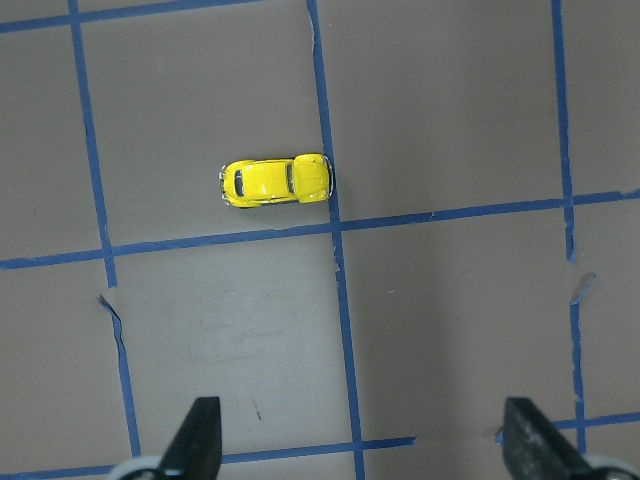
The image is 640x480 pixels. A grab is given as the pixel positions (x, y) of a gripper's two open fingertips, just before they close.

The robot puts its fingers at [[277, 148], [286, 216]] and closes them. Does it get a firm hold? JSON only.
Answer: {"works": true}

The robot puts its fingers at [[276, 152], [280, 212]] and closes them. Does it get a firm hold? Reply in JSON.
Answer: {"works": true}

